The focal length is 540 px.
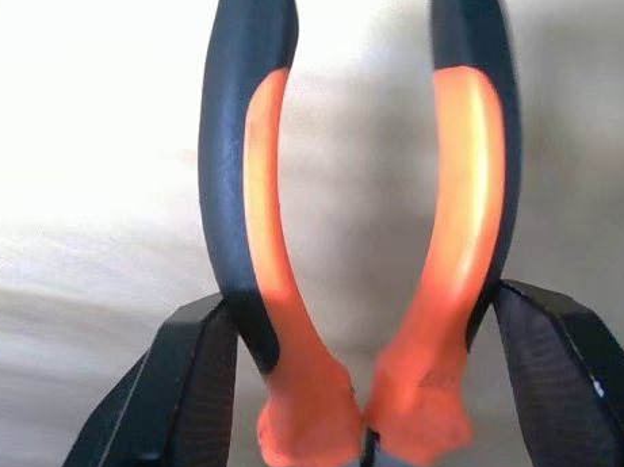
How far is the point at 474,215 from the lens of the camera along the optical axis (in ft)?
0.281

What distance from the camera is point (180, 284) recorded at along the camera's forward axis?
0.484ft

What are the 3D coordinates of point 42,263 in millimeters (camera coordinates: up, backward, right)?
(-9, -151, -77)

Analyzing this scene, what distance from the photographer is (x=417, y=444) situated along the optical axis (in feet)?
0.312

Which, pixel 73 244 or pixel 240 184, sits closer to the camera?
pixel 240 184

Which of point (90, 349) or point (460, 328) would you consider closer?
point (460, 328)

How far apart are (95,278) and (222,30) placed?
93 millimetres

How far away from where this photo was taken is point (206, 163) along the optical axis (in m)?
0.083

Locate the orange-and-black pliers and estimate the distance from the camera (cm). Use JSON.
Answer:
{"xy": [462, 203], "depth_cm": 8.7}

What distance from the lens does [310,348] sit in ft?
0.295

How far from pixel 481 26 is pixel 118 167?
106mm

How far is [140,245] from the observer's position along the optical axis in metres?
0.150

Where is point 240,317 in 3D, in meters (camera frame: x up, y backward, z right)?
(-0.014, -0.086, -0.012)

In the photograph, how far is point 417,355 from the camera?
0.093 m

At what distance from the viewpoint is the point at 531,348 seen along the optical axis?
85 millimetres

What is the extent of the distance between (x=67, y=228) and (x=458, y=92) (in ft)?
0.378

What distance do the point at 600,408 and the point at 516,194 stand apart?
0.037 meters
